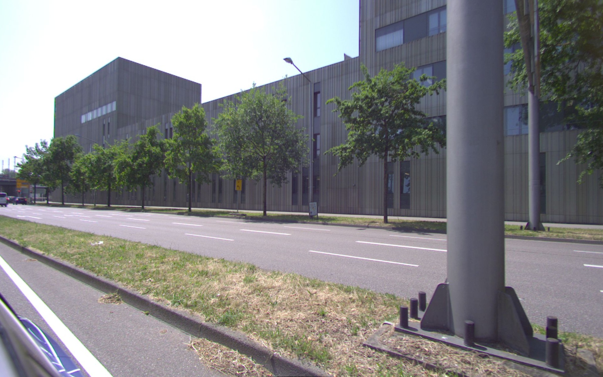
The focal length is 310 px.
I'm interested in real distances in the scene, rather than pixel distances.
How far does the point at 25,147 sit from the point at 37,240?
68.6 m

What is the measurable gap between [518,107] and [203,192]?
3396 cm

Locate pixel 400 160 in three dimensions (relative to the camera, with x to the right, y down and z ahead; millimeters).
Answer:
(8146, -2078, 24496)

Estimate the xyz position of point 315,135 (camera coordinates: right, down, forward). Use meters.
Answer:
(1.76, -4.81, 30.09)

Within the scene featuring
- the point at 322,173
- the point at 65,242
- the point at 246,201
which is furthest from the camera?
the point at 246,201

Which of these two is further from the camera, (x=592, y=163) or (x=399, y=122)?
(x=592, y=163)

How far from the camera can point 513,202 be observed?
65.3ft

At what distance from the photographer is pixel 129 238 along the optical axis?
1076 centimetres

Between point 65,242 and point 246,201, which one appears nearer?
point 65,242

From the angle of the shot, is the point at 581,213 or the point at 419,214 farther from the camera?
the point at 419,214

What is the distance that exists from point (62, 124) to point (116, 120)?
33.5 metres

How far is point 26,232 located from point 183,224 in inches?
305

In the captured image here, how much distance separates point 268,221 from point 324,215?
16.7 feet

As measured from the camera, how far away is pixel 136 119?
200ft

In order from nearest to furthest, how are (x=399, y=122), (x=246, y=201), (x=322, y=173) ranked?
(x=399, y=122), (x=322, y=173), (x=246, y=201)

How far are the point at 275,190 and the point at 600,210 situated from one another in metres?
24.6

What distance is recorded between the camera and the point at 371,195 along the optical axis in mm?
26018

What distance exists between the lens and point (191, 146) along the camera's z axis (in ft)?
96.2

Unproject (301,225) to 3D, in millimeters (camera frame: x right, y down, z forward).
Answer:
(269, 2211, 18701)

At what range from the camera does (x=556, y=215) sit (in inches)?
731

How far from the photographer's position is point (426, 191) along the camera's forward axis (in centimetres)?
2325

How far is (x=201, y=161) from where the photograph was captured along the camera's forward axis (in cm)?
2899

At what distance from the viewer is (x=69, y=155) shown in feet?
178
